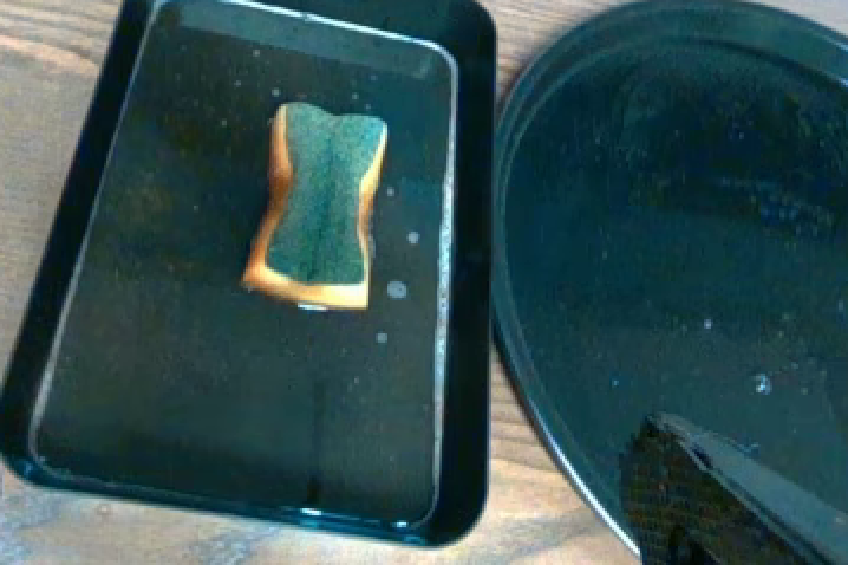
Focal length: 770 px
Going by the picture, should the rectangular tray located at (204, 398) be shifted left or right to make it less off-centre? Return JSON. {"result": "right"}
If only a small patch of counter is free, is the sponge the better one to put there rather than the rectangular tray located at (204, 398)? Return JSON. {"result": "yes"}
If a grasp were aimed at the exact centre of this view, on which side of the gripper would the rectangular tray located at (204, 398) be, right or left? Return JSON. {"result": "left"}
